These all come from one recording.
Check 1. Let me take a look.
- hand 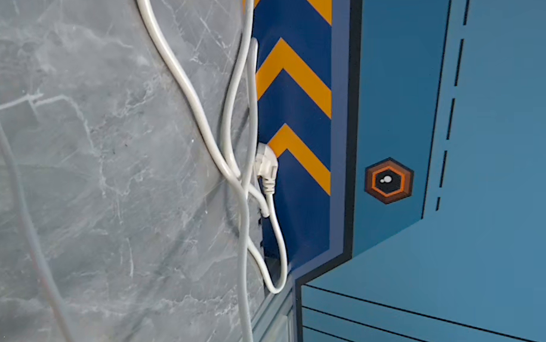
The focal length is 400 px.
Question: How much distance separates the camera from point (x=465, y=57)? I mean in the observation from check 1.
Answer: 40.7 cm

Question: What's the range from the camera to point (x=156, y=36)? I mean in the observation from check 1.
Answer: 25.6 cm

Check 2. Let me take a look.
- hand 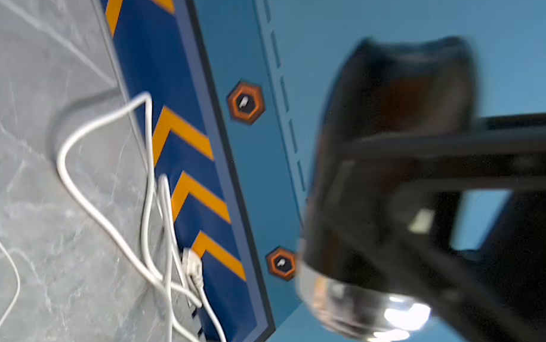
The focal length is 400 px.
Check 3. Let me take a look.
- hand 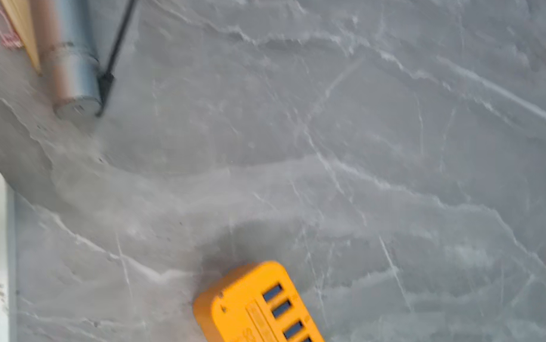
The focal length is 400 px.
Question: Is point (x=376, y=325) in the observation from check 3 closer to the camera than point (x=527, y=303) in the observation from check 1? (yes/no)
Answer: Yes

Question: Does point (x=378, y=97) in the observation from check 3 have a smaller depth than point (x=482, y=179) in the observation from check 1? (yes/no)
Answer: Yes

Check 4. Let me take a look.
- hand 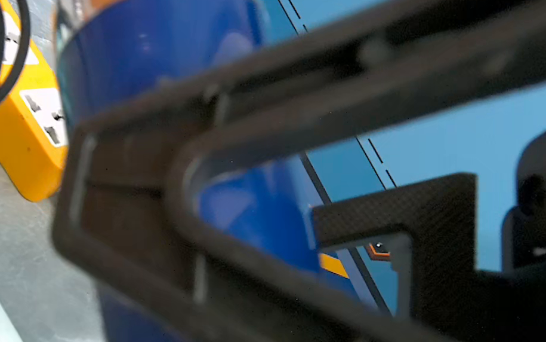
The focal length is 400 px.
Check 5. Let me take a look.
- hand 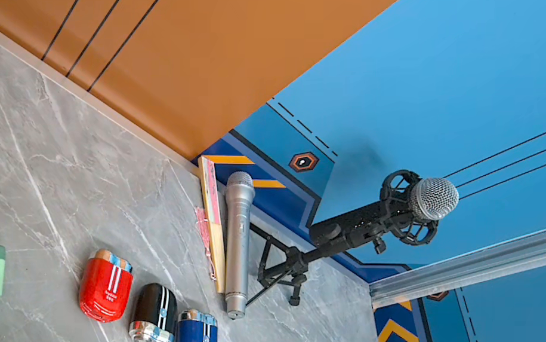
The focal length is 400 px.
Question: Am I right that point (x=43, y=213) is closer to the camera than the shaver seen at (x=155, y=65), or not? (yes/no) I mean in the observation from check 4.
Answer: No

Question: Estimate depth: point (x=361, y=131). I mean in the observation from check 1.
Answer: 45.8 cm

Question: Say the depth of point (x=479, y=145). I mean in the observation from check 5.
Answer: 73.3 cm

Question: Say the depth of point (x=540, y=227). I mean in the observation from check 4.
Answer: 9.7 cm

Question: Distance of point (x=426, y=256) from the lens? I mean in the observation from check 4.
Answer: 10.6 cm

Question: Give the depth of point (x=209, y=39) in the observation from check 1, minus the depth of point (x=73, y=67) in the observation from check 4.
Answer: 27.4 cm

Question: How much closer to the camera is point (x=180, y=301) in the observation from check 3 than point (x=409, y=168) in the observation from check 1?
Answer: 23.6 cm

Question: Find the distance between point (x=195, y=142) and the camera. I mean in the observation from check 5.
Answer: 65.7 cm

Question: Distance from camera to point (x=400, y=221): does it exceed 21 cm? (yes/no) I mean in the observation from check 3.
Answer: Yes

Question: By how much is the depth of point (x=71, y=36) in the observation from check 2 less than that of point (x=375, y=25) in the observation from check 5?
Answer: 19.1 cm

